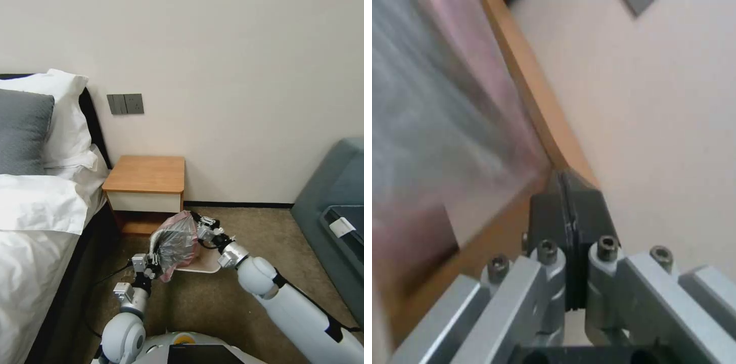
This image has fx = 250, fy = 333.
How far off is the surface at [674, 54] from whoever took this picture in centimetres?
Answer:
Around 56.7 cm.
Could you estimate how far the surface at [731, 134] is from the camera in centimetres?
Answer:
Approximately 52.1 cm.
Depth estimate for the surface at [638, 226], please. Report lengths in centimetres.
Answer:
56.7 cm, roughly.
